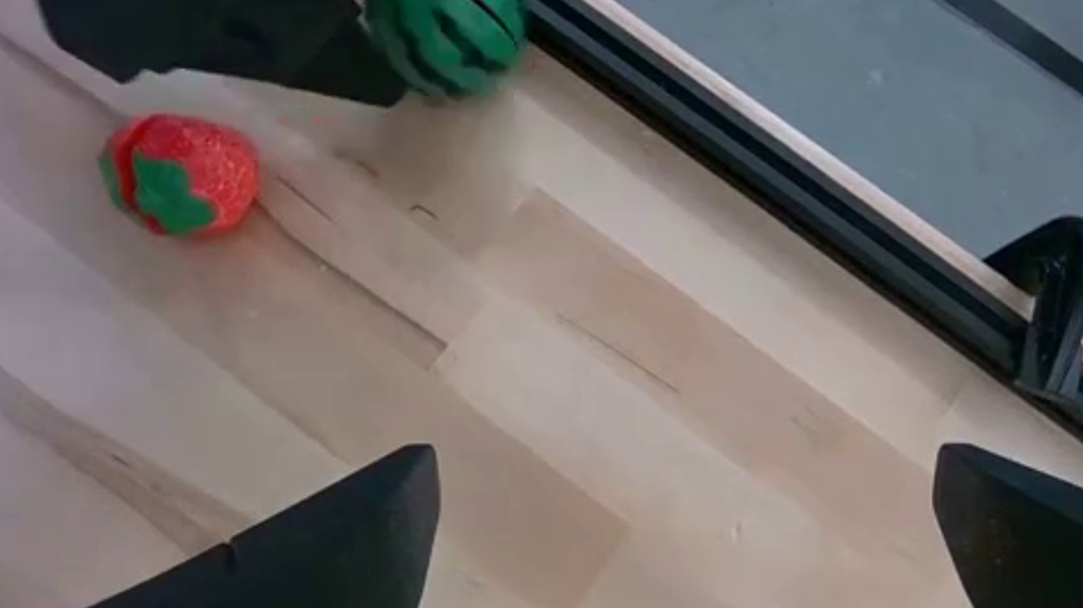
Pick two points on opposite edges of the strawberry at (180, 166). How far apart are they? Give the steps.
Real span ~ 4.2 cm
Edge pixels: (180, 115), (180, 236)
Span in the image = 236 - 115 = 121 px
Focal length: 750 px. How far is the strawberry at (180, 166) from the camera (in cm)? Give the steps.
Depth = focal length * real span / span in the image = 750 * 4.2 / 121 = 26.0 cm
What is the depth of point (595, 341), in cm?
29.5
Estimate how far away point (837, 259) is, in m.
0.317
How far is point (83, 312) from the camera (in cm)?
27.0
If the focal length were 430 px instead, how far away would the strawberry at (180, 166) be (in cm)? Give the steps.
Depth = focal length * real span / span in the image = 430 * 4.2 / 121 = 14.9 cm
